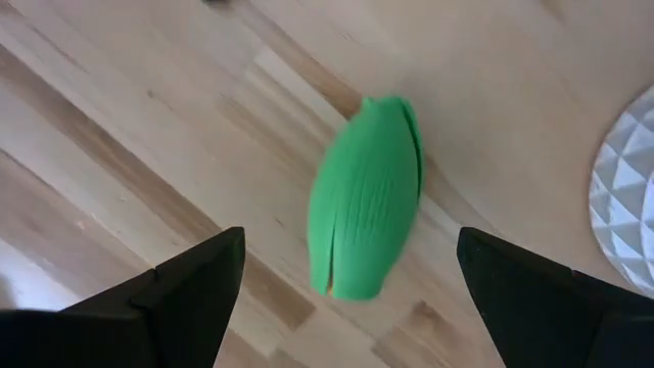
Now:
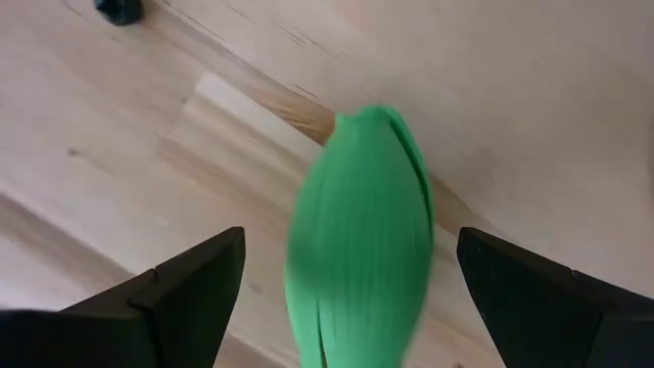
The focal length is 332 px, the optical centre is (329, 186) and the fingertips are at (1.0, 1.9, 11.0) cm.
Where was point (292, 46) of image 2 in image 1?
[333, 36]
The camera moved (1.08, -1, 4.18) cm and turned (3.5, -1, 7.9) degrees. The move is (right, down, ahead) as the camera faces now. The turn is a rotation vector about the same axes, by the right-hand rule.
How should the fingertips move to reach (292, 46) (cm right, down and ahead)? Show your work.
Match in image 1: (333, 36)
Lens distortion: small
Without the rotation = (333, 36) rotated by (-3.5, 1, -7.9) degrees = (320, 60)
Shift in x = 320 - 292 = 28 px
Pixels from centre = 320 - 329 = -9 px
Depth = (focal length * move right - pixels from centre * move ahead) / shift = (332 * 1.08 - (-9) * 4.18) / 28 = (358.56 - (-37.62)) / 28 = 396.18 / 28 = 14.1 cm
Right of the camera = (x - centre x) * depth / focal length = (292 - 329) * 14.1 / 332 = -1.6 cm
Down from the camera = (y - centre y) * depth / focal length = (46 - 186) * 14.1 / 332 = -5.9 cm
From the fingertips = (right, down, depth) - fingertips = (-1.6, -5.9, 14.1) - (1.0, 1.9, 11.0) = (-2.6, -7.8, 3.1) cm
Is that point where the fingertips would close? no
